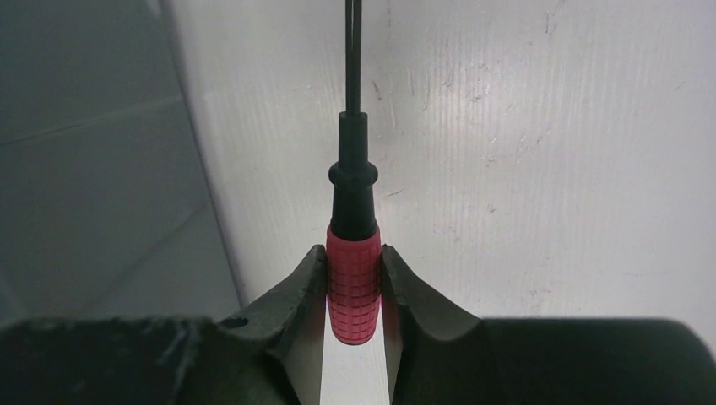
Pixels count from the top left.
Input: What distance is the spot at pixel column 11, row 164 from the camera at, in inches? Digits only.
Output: 5
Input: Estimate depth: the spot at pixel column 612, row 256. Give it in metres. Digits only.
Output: 0.25
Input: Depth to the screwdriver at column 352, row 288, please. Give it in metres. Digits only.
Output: 0.14
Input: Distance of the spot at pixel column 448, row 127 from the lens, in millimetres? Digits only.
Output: 228
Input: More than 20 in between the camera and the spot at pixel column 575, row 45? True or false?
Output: false
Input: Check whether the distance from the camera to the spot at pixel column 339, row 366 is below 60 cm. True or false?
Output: true
